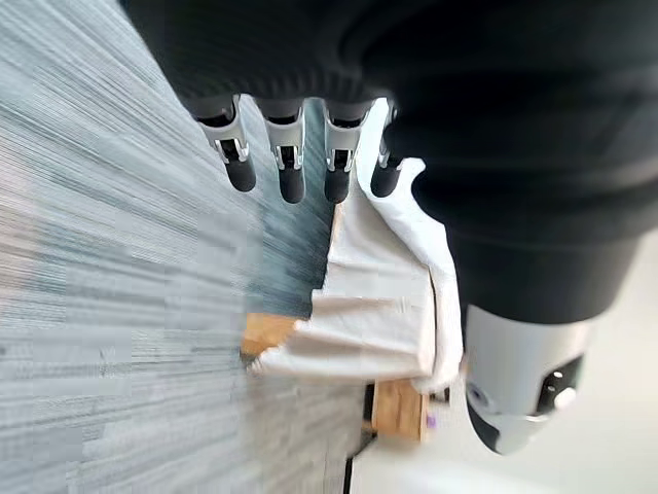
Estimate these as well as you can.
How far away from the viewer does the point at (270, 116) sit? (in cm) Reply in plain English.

Depth: 13 centimetres.

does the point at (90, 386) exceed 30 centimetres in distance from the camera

yes

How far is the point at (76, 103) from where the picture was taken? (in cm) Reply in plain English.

About 53 centimetres.

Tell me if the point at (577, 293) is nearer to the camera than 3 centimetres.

no

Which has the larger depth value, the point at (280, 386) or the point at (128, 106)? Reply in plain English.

The point at (280, 386).

